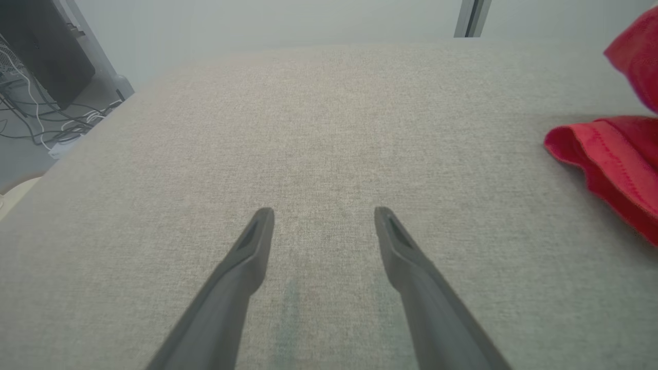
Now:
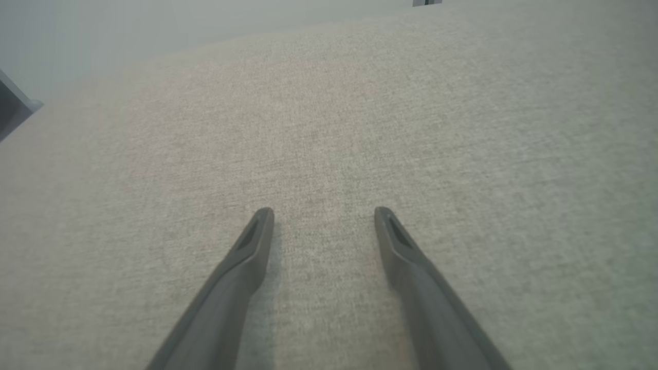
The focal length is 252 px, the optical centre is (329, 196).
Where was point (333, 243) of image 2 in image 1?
[383, 169]
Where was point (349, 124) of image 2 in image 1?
[397, 110]
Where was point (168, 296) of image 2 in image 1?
[288, 183]
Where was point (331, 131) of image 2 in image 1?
[385, 113]
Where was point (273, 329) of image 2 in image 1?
[349, 201]
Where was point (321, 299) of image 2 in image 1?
[375, 192]
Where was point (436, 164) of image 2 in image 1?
[450, 137]
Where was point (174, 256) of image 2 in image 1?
[289, 166]
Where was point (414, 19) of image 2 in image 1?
[451, 48]
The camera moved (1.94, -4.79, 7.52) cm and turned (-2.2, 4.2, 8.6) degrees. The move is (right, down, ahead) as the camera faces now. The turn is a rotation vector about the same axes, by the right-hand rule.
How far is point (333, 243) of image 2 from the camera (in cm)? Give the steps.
Match in image 1: (383, 169)
Lens distortion: small
Corrected for the turn = (383, 169) rotated by (2.2, -4.2, -8.6) degrees = (359, 153)
Shift in y = 153 - 243 = -90 px
Pixels from centre = 153 - 196 = -43 px
Depth = (focal length · move down - pixels from centre · move ahead) / shift = (252 · (-4.79) - (-43) · 7.52) / (-90) = (-1207.08 - (-323.36)) / (-90) = -883.72 / (-90) = 9.8 cm
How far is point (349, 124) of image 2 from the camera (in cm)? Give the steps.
Match in image 1: (397, 110)
Lens distortion: small
Corrected for the turn = (397, 110) rotated by (2.2, -4.2, -8.6) degrees = (364, 93)
Shift in y = 93 - 124 = -31 px
Pixels from centre = 93 - 196 = -103 px
Depth = (focal length · move down - pixels from centre · move ahead) / shift = (252 · (-4.79) - (-103) · 7.52) / (-31) = (-1207.08 - (-774.56)) / (-31) = -432.52 / (-31) = 14.0 cm
